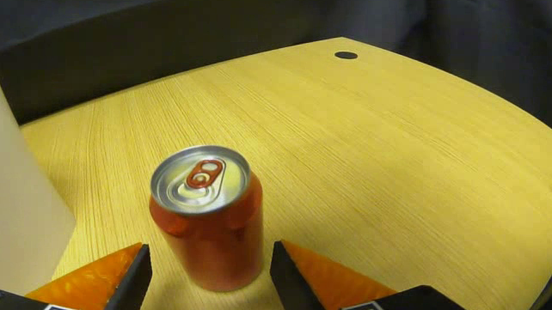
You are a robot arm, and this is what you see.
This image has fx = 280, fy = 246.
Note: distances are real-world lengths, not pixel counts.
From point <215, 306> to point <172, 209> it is 4.3 inches.
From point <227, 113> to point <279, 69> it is 7.3 inches.
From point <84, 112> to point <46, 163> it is 5.6 inches.
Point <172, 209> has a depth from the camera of 4.1 inches.
